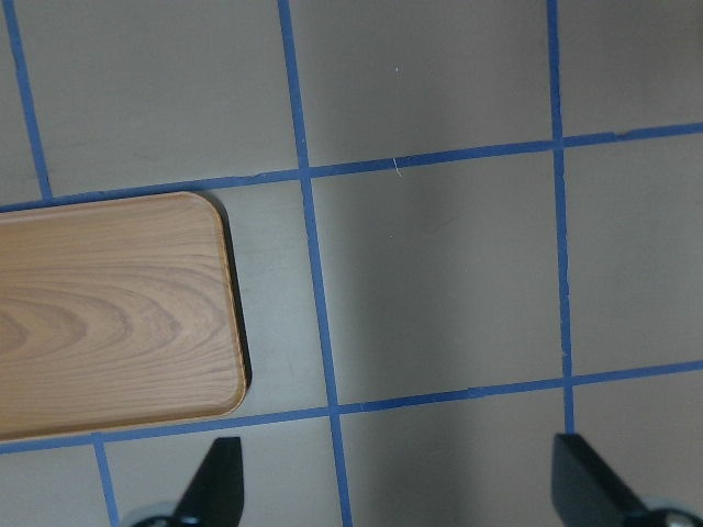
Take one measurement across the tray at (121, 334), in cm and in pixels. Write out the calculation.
Actual size ~ 22.3 cm
Edges: (99, 202), (124, 425)
Apparent size = sqrt((124 - 99)**2 + (425 - 202)**2) = 224 px
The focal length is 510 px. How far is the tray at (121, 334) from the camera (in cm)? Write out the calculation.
Depth = focal length * actual size / apparent size = 510 * 22.3 / 224 = 50.8 cm
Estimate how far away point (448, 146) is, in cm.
47.9
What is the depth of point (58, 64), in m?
0.458
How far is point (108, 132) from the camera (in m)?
0.468
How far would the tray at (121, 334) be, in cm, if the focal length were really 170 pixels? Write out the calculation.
Depth = focal length * actual size / apparent size = 170 * 22.3 / 224 = 16.9 cm
